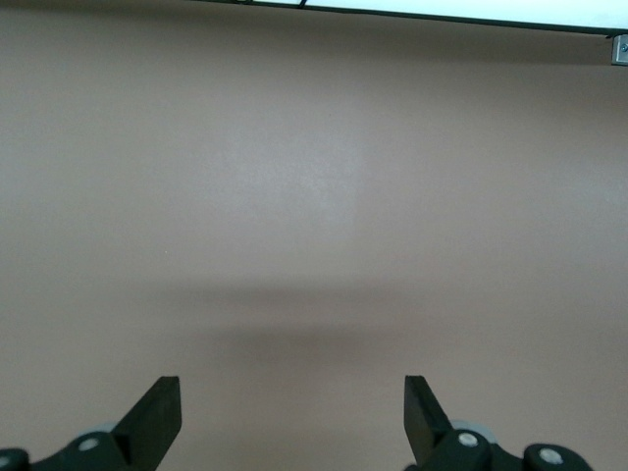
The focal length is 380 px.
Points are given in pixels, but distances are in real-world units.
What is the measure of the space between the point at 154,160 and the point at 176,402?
0.457m

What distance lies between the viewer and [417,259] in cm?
56.8

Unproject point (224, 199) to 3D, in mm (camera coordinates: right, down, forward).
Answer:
(-133, -57, 543)

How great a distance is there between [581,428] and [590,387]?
0.069 meters

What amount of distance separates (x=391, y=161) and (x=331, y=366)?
318mm

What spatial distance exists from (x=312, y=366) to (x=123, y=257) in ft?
1.047

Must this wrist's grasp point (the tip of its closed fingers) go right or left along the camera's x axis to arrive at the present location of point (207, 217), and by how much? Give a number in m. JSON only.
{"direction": "left", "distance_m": 0.146}

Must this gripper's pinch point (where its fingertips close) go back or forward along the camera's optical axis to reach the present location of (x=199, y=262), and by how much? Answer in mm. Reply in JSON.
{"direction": "forward", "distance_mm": 385}

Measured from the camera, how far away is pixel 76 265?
1.768ft

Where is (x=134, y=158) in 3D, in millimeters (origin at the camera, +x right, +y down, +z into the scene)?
(-256, -114, 531)

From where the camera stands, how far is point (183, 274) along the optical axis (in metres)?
0.549

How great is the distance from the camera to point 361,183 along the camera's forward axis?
553mm

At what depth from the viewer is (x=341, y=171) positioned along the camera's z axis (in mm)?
550

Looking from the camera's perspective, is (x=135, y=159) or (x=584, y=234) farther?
(x=584, y=234)

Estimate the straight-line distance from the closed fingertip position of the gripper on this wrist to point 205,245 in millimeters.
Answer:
415

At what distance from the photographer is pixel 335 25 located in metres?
0.534

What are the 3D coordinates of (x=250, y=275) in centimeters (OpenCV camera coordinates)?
(-9.7, 5.2, 55.5)

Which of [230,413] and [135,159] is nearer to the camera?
[135,159]

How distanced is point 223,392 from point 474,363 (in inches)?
15.23

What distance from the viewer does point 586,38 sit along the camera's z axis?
1.827ft

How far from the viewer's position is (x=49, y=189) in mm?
528

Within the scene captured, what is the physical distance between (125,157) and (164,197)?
0.077 meters

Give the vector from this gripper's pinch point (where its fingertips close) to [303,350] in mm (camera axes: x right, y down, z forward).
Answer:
(-10, 104, 406)

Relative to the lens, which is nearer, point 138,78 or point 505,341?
point 138,78

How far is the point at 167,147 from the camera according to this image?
533 mm
